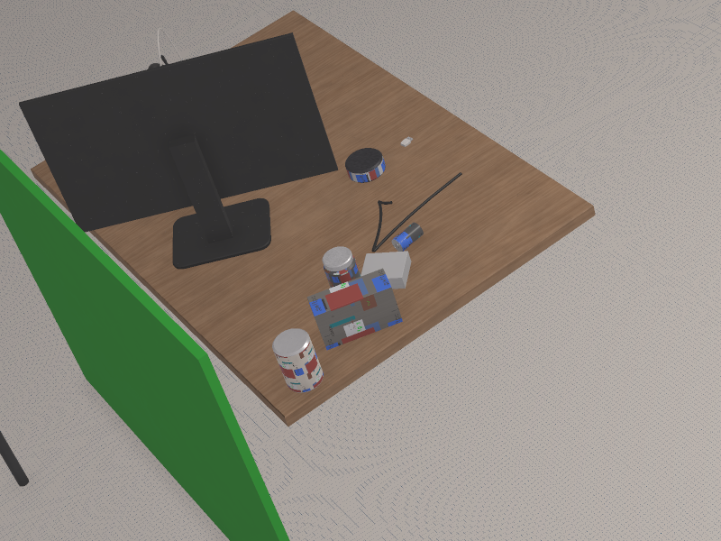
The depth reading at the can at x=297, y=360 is 10.6 ft.
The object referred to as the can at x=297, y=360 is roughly 0.4 ft long.
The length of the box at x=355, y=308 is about 0.5 ft.
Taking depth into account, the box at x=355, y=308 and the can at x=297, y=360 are 0.6 ft apart.
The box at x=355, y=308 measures 0.4 ft across.
